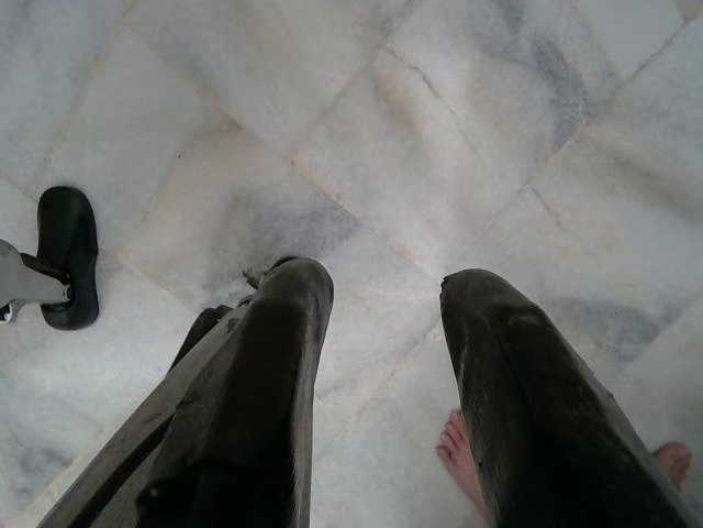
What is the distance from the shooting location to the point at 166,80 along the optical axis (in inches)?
23.56

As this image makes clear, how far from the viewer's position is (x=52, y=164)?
608 millimetres

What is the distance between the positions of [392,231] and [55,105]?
0.496 metres

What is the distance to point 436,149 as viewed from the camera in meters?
0.637

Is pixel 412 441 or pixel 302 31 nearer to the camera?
pixel 302 31

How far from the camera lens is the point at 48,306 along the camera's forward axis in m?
0.583

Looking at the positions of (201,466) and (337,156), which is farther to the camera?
(337,156)

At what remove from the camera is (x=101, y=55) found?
0.589m

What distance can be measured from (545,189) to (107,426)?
2.476 ft

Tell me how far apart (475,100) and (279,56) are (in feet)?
0.927

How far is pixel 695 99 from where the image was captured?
2.156ft

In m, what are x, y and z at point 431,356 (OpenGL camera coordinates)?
(0.124, -0.155, -0.683)

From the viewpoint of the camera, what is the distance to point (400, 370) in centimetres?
68.3

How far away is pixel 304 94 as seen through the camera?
24.14 inches

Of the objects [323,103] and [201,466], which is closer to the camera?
[201,466]

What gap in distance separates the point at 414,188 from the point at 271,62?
0.870ft

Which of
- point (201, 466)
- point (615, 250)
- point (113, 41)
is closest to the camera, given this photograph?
point (201, 466)

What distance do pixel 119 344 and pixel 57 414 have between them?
0.147m

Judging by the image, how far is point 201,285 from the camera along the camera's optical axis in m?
0.642

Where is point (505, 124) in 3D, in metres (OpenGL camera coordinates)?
(0.225, 0.192, -0.641)

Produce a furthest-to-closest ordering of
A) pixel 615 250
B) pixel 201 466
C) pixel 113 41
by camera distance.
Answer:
pixel 615 250 > pixel 113 41 > pixel 201 466

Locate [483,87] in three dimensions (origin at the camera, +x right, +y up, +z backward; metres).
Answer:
(0.190, 0.243, -0.631)

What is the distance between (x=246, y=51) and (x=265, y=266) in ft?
0.979
